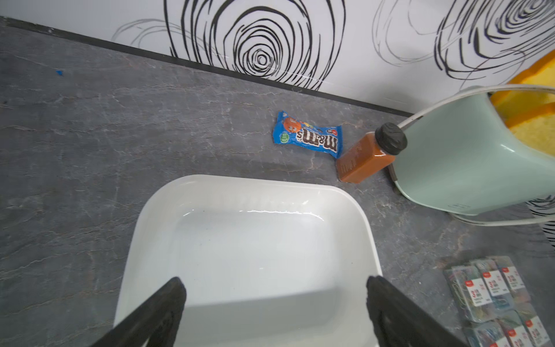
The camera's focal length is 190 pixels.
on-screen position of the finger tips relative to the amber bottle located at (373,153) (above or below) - below
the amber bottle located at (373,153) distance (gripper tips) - 23.7 cm
